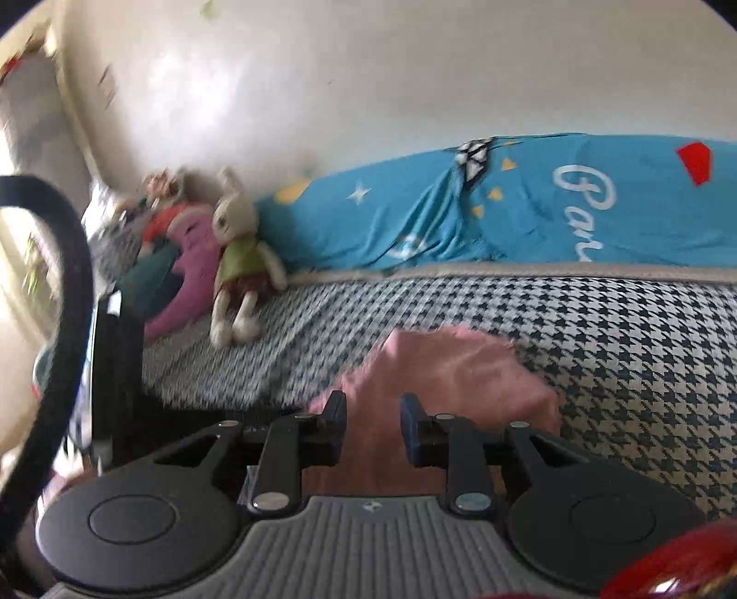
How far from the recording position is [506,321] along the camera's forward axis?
367 millimetres

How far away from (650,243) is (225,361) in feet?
2.154

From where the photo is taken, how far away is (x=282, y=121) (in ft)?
2.055

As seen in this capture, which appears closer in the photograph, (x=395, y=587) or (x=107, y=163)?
(x=395, y=587)

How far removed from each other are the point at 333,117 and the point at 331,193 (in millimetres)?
160

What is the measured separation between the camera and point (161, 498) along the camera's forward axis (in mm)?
50

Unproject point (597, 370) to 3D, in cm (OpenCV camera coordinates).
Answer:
(21.0, 4.7, 26.7)

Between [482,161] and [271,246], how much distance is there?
18.39 inches

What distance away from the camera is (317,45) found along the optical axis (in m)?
0.484

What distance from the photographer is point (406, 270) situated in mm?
544

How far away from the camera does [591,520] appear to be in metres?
0.044

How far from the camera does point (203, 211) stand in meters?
0.749

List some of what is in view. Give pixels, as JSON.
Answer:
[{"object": "black curved strap", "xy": [69, 277]}]

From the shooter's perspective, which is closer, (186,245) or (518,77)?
(518,77)

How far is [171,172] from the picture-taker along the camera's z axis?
2.947ft

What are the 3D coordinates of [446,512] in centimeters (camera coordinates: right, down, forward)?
(1.4, 3.5, 5.4)

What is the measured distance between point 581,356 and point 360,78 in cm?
55.4

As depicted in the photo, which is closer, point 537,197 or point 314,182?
point 537,197
